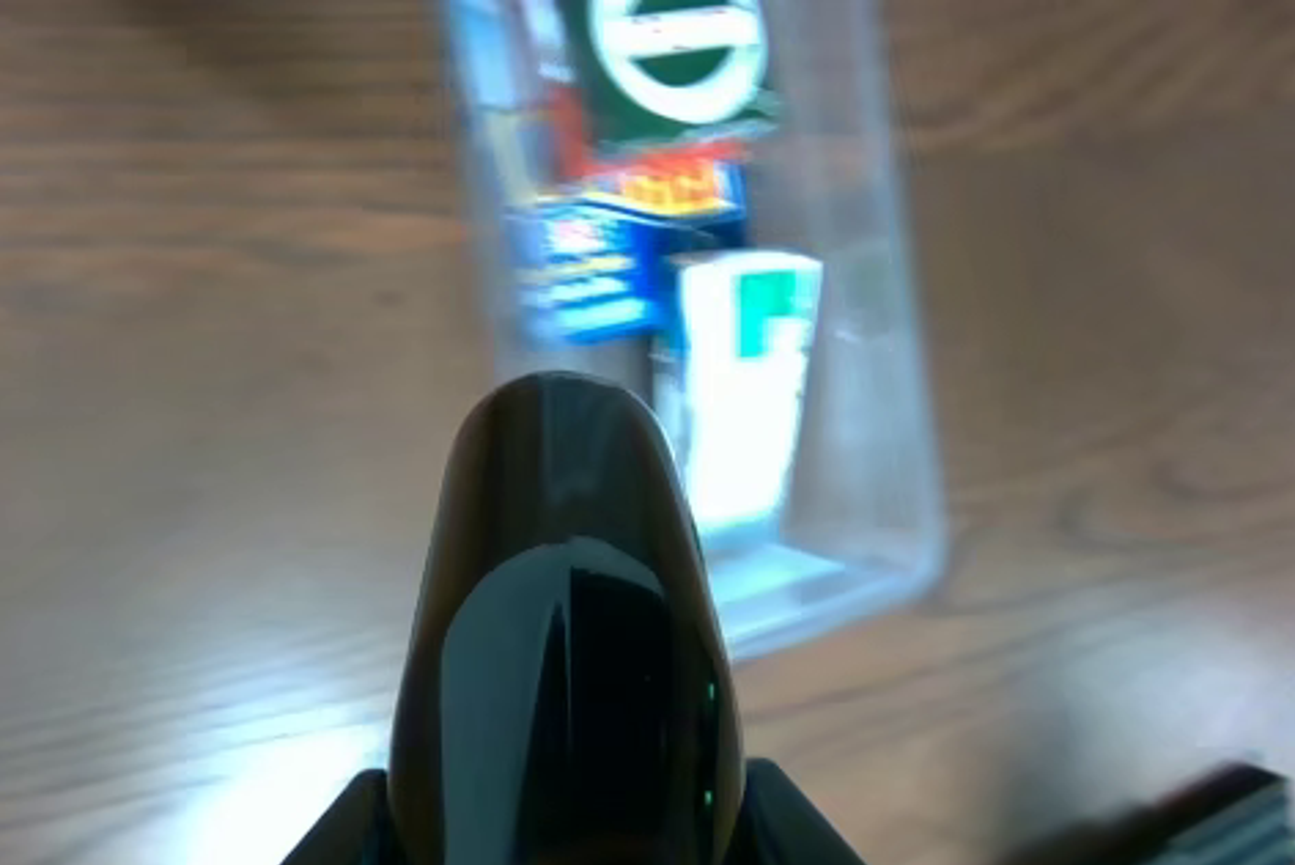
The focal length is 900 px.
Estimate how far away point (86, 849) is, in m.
0.32
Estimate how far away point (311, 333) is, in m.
0.34
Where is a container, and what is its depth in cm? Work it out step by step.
Pixel: (687, 215)
Edge pixels: (495, 342), (908, 288)
Apparent span = √((908 − 495)² + (342 − 288)²) = 417 px
True span ≈ 16.2 cm
Depth = focal length × true span ÷ apparent span = 900 × 16.2 ÷ 417 = 35.0 cm
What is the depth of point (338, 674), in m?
0.35
